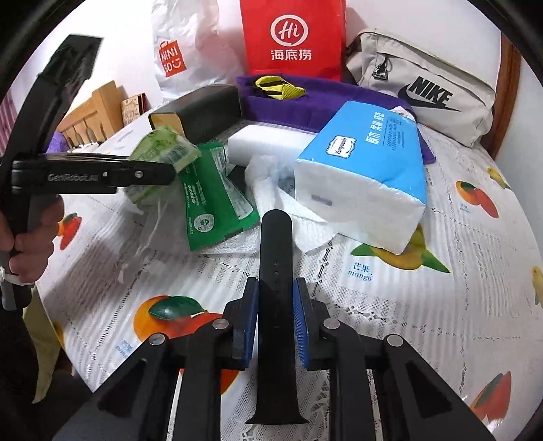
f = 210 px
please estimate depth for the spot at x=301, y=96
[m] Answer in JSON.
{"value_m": 0.350}
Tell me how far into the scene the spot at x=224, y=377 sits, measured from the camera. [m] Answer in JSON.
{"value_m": 0.095}
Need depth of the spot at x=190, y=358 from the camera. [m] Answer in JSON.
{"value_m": 0.054}
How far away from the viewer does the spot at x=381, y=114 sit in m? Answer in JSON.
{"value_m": 0.165}
